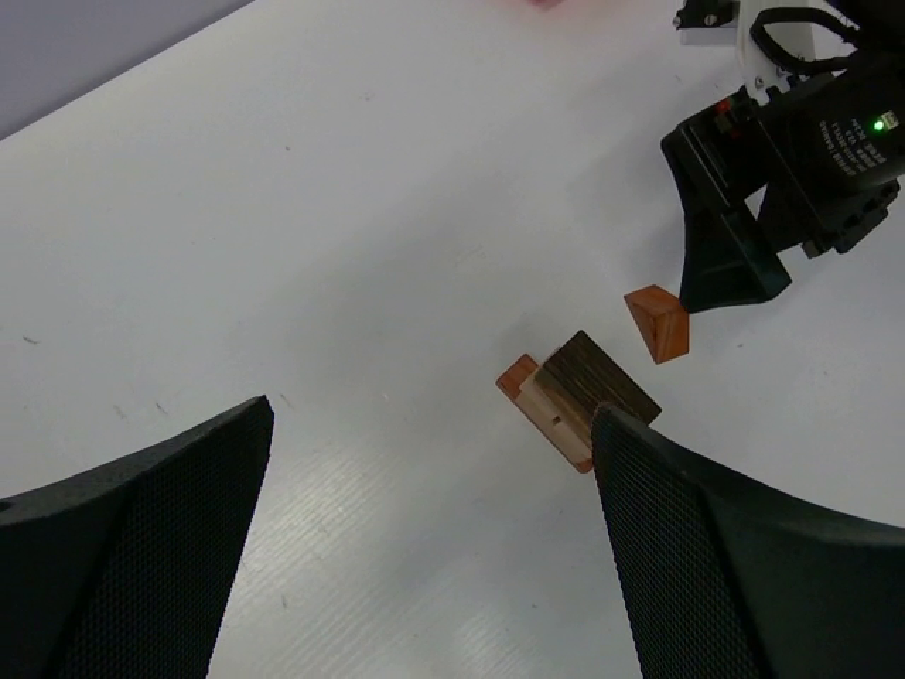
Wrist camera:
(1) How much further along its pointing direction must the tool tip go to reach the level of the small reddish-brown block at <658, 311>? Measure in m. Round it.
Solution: 0.19 m
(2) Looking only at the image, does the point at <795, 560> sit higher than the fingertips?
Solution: no
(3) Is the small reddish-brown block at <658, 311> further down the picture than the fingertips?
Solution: no
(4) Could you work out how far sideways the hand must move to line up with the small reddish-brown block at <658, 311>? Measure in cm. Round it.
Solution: 15 cm to the right
